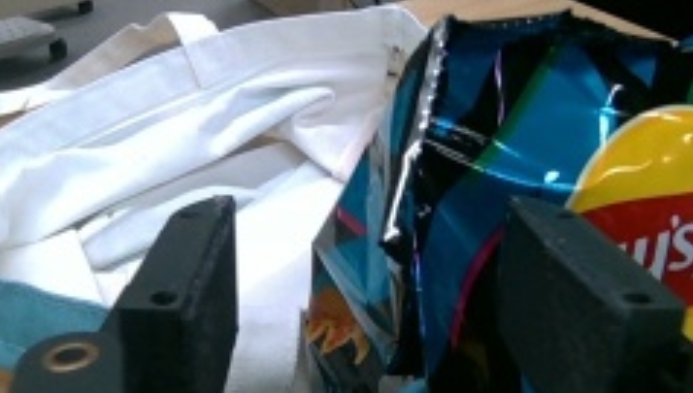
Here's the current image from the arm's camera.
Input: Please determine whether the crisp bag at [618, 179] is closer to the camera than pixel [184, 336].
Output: no
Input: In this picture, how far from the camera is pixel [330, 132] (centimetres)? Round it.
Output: 41 cm
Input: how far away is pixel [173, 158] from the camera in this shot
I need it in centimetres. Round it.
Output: 37 cm
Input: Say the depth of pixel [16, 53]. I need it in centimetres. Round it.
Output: 178 cm
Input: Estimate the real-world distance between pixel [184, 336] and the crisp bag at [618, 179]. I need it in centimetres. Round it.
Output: 7 cm
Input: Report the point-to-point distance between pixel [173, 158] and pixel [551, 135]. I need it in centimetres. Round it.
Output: 30 cm
